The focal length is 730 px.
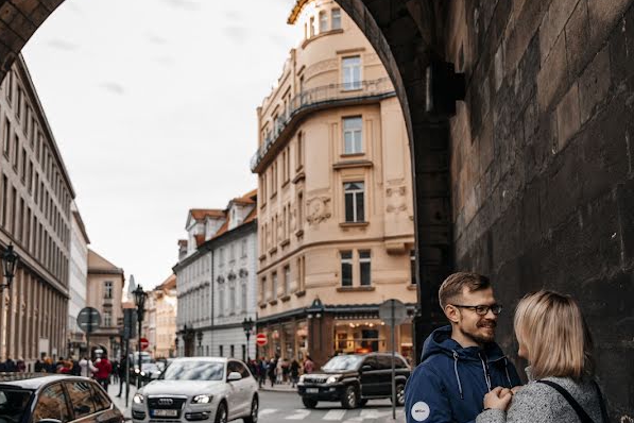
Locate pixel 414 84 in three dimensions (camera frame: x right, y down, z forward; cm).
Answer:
(141, -184, 1086)

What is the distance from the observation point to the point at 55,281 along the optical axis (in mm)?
54639

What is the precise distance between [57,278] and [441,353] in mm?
58431

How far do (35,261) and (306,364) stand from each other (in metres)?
20.3

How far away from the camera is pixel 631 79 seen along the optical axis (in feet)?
10.3

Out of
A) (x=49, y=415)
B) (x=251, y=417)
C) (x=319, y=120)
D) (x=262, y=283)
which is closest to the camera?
(x=49, y=415)

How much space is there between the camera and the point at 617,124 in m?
3.32

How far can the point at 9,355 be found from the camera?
3535 centimetres

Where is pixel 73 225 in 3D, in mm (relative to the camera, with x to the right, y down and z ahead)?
(-25647, 1488, 75131)

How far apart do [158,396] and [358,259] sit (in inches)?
985

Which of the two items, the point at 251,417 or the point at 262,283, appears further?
the point at 262,283

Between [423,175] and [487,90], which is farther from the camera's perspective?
[423,175]

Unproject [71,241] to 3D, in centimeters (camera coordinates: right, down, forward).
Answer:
(-2431, 298, 7050)

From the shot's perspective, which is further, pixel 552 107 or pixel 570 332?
pixel 552 107

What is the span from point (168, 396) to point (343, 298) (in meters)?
24.4

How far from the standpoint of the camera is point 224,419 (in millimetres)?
14334

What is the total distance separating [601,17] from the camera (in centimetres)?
357

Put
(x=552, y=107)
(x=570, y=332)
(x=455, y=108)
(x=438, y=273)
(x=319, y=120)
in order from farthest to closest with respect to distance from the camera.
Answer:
(x=319, y=120) → (x=438, y=273) → (x=455, y=108) → (x=552, y=107) → (x=570, y=332)

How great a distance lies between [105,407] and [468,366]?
640 cm

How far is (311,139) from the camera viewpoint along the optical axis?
40097mm

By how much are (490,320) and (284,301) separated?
41.3 meters

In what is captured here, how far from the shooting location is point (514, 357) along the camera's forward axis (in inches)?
239

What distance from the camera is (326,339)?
37.1m
